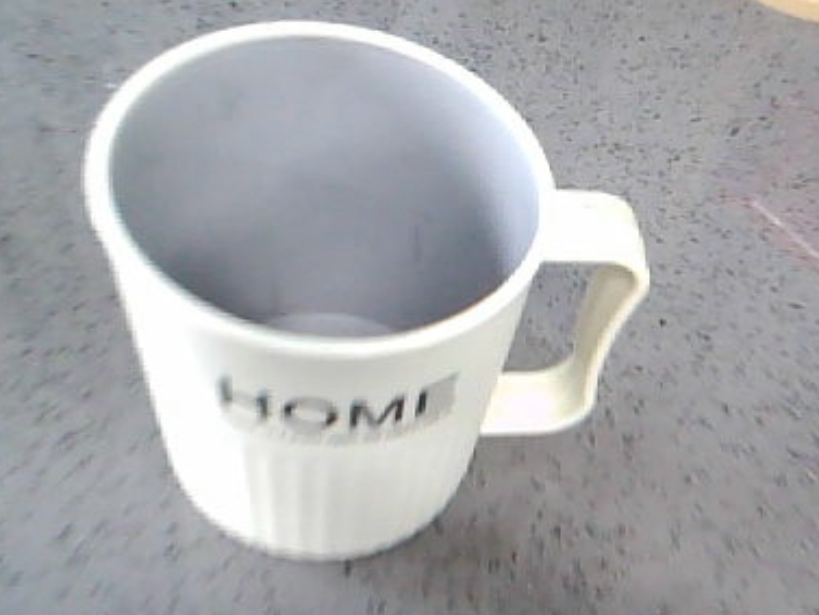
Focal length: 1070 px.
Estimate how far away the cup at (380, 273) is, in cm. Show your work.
Actual size: about 11.1 cm
Endpoints: (299, 23), (452, 494)
Apparent size = sqrt((452 - 299)^2 + (494 - 23)^2) = 495 px
Depth = focal length * actual size / apparent size = 1070 * 11.1 / 495 = 24.0 cm
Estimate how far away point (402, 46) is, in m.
0.22
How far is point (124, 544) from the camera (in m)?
0.26
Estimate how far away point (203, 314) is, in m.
0.18
